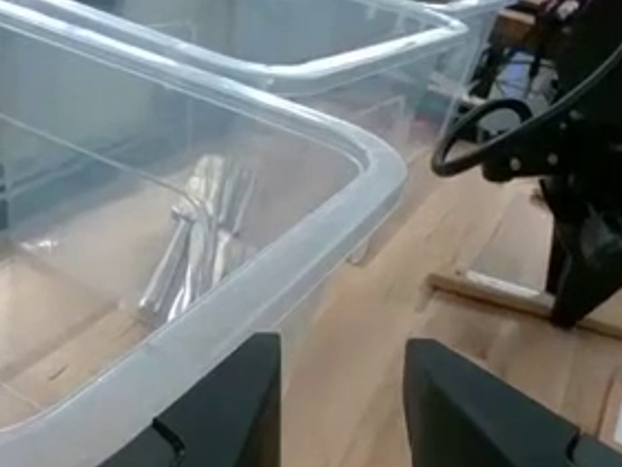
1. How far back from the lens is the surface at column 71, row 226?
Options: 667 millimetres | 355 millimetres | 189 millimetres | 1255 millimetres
355 millimetres
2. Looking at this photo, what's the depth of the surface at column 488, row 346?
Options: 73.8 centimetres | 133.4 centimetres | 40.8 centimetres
40.8 centimetres
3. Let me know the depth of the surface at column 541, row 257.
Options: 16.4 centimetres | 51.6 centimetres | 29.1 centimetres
51.6 centimetres
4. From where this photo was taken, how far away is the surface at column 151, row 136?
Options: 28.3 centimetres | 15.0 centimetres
28.3 centimetres
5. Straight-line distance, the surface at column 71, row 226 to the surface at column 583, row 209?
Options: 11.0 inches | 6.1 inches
11.0 inches
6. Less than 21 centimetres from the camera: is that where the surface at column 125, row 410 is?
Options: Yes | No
Yes
